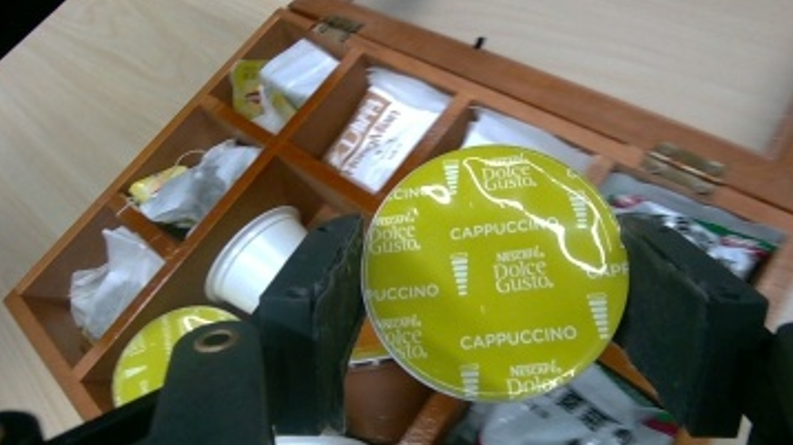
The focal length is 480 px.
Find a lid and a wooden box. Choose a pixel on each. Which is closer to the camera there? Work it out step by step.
Lid: at (495, 255), depth ≈ 8.8 cm
Wooden box: at (769, 184), depth ≈ 15.5 cm
Depths: 8.8 < 15.5
Closer to the camera: lid
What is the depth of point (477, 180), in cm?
9.0
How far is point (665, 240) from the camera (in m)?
0.082
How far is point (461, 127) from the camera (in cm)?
19.9
